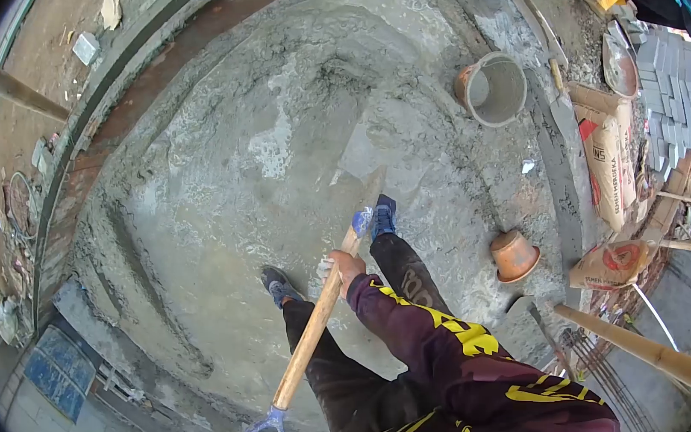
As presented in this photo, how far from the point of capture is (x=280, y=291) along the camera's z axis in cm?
99.4

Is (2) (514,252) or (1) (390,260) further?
(2) (514,252)

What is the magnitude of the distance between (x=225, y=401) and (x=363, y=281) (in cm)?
169.5

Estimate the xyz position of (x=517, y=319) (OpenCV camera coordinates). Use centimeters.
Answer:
(118.0, 70.5, 141.9)

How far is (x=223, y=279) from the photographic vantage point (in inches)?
42.53

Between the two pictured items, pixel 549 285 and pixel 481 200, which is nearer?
pixel 481 200

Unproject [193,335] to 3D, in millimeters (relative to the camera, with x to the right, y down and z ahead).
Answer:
(-847, 653, 1167)

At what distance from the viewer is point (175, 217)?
3.099ft

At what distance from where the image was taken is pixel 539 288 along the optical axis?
4.226 feet

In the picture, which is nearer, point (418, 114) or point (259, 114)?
point (418, 114)

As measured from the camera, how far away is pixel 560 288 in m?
1.197

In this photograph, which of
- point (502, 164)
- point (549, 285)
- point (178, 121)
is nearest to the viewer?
point (178, 121)

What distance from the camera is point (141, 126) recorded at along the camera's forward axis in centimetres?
70.3

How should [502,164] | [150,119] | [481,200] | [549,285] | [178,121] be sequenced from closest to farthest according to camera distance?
[150,119]
[178,121]
[502,164]
[481,200]
[549,285]

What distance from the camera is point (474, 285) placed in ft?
3.999

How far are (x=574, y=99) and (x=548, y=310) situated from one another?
145.0 cm

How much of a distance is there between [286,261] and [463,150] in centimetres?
84.6

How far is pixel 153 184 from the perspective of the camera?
88.4 centimetres

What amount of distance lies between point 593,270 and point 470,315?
75.2 cm

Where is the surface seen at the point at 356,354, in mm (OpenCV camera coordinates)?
(60, 812, 1398)

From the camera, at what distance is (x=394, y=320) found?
39.1 centimetres

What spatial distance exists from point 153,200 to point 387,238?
0.977m

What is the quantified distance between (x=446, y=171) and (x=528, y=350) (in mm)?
1822
